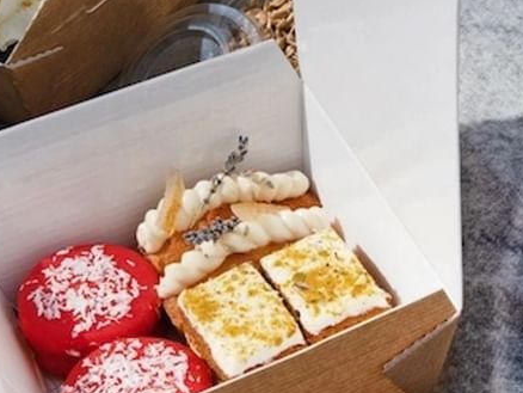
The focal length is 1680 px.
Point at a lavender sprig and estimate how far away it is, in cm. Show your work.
Pixel: (229, 165)
Edge pixels: (204, 202), (247, 136)
Span in pixels = sqrt((247 - 204)^2 + (202 - 136)^2) = 79 px
Real span: about 3.9 cm
Distance from the camera = focal length * real span / span in pixels = 1680 * 3.9 / 79 = 82.9 cm
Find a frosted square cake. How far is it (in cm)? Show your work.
Pixel: (238, 321)
Edge pixels: (177, 299), (303, 344)
Span in pixels = sqrt((303 - 177)^2 + (344 - 299)^2) = 134 px
Real span: about 6.1 cm
Distance from the camera = focal length * real span / span in pixels = 1680 * 6.1 / 134 = 76.5 cm
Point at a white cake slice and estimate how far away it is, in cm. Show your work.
Pixel: (324, 282)
Edge pixels: (271, 253), (376, 312)
Span in pixels = sqrt((376 - 271)^2 + (312 - 253)^2) = 120 px
Real span: about 5.5 cm
Distance from the camera = focal length * real span / span in pixels = 1680 * 5.5 / 120 = 77.0 cm
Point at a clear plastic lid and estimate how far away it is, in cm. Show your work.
Pixel: (192, 41)
Edge pixels: (121, 77), (248, 18)
Span in pixels = sqrt((248 - 121)^2 + (77 - 18)^2) = 140 px
Real span: about 7.6 cm
Distance from the camera = focal length * real span / span in pixels = 1680 * 7.6 / 140 = 91.2 cm
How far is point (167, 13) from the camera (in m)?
0.920
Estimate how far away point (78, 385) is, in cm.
76.4
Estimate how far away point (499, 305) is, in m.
0.770
